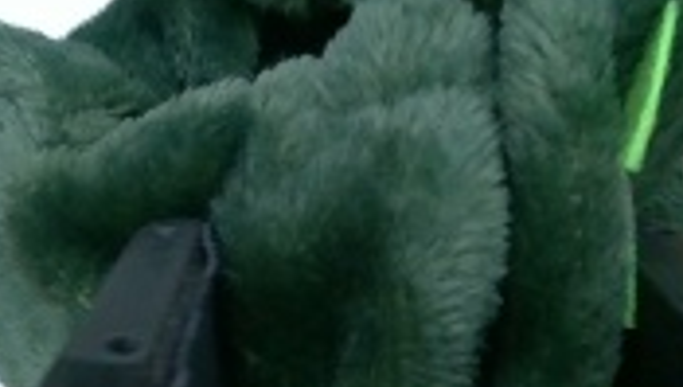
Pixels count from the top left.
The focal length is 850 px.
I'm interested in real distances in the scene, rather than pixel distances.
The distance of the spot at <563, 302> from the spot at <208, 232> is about 4 cm.
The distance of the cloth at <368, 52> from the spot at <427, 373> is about 3 cm.
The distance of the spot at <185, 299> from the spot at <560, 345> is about 3 cm.
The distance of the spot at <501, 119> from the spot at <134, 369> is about 4 cm.
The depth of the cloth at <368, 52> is 8 cm.
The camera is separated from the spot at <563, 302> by 7 cm.
